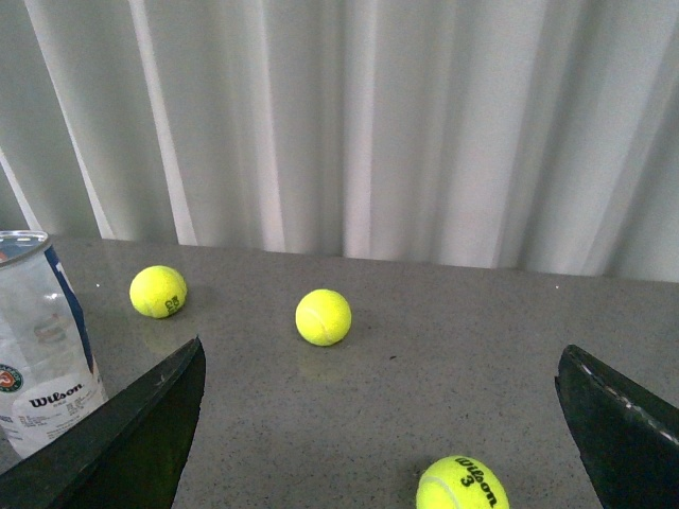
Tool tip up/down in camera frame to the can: down
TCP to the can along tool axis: 14.3 centimeters
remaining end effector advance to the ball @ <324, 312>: 32.7 centimeters
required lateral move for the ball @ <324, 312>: left
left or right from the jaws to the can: left
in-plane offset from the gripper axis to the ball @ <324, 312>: left: 2.8 centimeters / down: 23.5 centimeters
